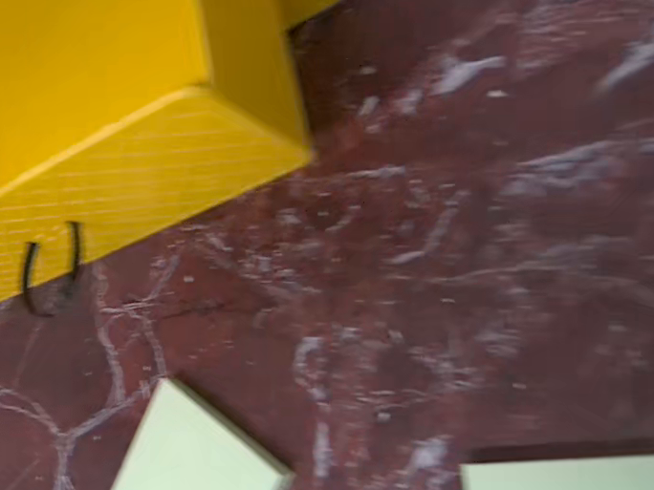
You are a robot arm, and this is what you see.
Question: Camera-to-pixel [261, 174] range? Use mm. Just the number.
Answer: 213

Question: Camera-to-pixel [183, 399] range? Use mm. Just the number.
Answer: 298

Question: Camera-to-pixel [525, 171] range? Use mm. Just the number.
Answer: 263

